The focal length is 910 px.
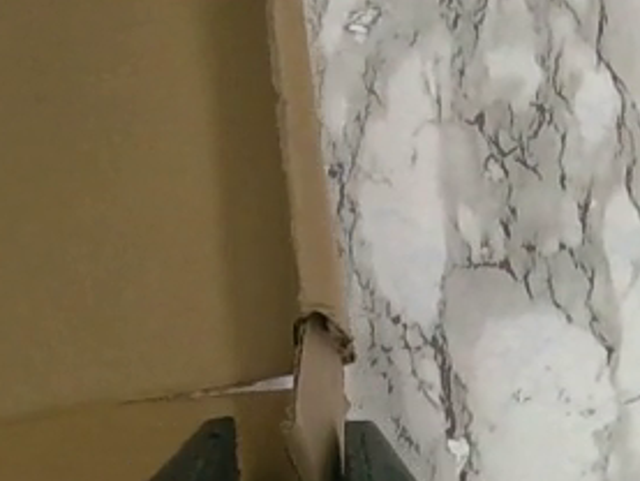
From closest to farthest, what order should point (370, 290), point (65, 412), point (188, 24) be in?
point (65, 412), point (188, 24), point (370, 290)

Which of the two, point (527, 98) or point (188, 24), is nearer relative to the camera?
point (188, 24)

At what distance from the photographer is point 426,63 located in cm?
26.2

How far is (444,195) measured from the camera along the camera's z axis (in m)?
0.260

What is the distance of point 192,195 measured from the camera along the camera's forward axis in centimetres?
19.4

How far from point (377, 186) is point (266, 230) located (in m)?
0.075

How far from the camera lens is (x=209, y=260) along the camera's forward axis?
0.619ft

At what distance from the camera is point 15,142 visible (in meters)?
0.202

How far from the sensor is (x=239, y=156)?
0.195 meters

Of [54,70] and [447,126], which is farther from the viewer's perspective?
[447,126]

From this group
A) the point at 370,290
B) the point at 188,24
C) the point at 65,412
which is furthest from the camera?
the point at 370,290

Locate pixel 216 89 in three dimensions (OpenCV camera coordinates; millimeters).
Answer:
(-22, -32, 200)

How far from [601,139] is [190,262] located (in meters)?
0.138

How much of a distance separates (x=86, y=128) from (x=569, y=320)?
14.5 cm

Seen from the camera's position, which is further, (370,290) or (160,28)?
(370,290)

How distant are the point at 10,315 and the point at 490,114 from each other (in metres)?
0.145

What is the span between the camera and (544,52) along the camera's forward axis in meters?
0.267

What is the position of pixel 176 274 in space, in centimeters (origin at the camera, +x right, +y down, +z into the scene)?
(-3.0, 0.7, 18.9)

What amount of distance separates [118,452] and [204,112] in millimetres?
74

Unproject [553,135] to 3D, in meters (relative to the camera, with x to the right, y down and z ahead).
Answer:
(0.067, -0.030, 0.265)

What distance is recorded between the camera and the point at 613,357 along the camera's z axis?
10.28 inches

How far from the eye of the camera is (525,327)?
0.259 meters

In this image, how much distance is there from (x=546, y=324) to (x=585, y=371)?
0.70 inches
